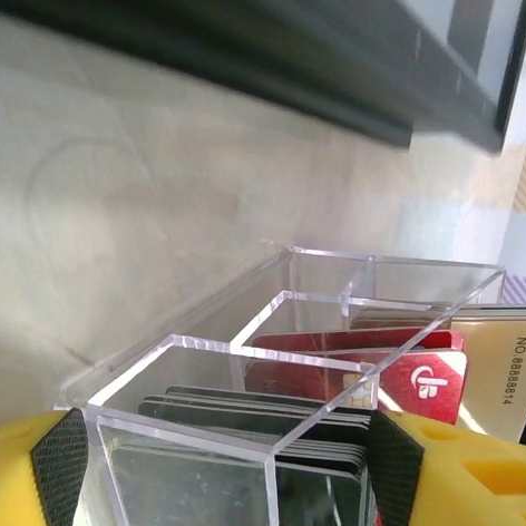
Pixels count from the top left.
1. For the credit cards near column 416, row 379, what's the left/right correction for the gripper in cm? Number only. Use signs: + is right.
5.0
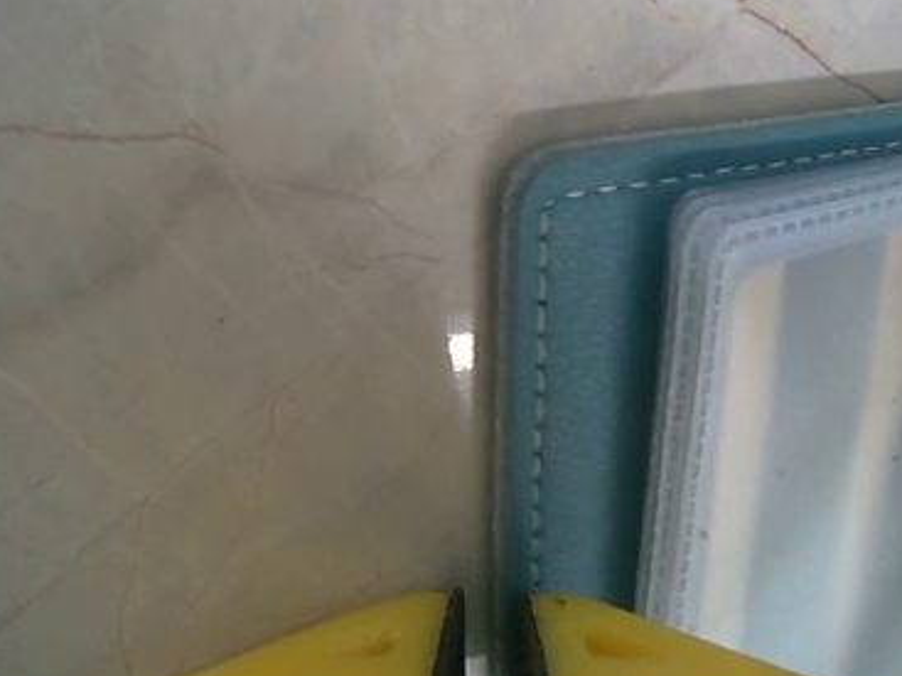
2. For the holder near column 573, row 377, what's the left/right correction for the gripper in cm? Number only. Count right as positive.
0.7
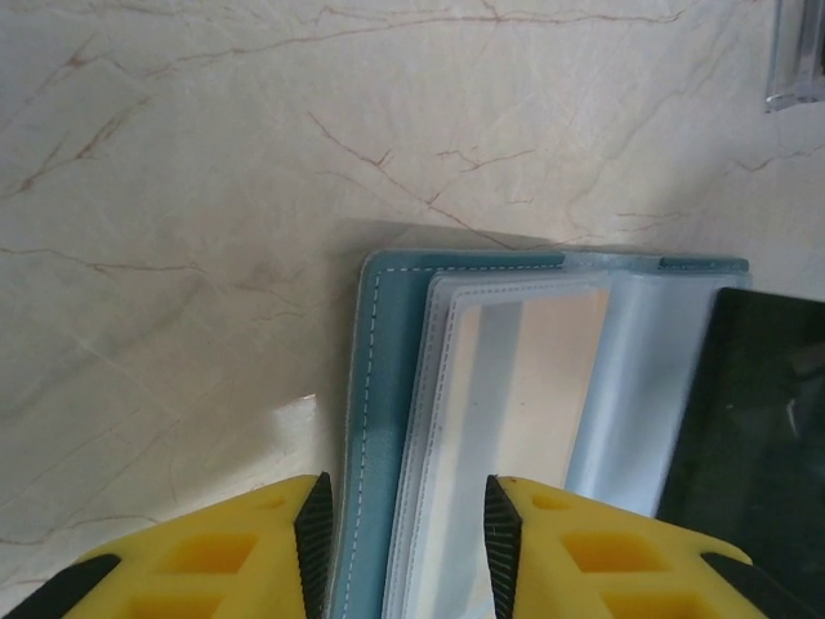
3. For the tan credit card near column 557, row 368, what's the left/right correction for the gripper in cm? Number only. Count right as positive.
3.6
